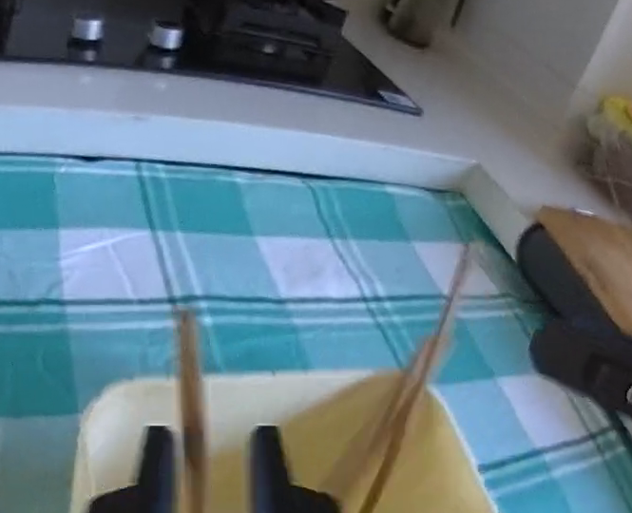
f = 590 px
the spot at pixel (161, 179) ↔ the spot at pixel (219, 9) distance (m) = 0.328
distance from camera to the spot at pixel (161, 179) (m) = 0.522
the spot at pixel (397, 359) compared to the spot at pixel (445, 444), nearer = spot at pixel (445, 444)
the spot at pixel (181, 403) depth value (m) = 0.211
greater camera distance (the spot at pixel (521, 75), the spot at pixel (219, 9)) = spot at pixel (521, 75)
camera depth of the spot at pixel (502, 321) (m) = 0.564
